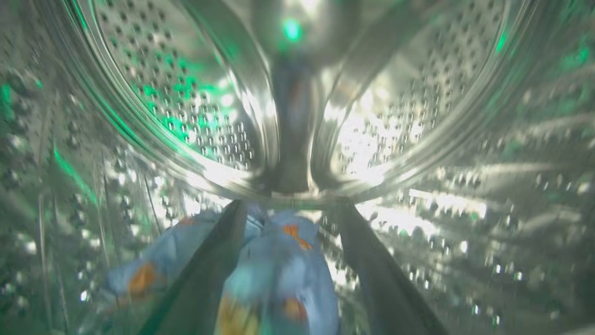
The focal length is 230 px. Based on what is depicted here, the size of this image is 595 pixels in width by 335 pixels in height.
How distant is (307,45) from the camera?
0.710 feet

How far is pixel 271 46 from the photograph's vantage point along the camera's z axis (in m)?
0.219

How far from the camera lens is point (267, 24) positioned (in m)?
0.207

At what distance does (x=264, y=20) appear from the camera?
0.206 meters

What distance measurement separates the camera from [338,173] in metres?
0.323

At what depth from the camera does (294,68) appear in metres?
0.229

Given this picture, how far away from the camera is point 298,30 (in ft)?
0.687
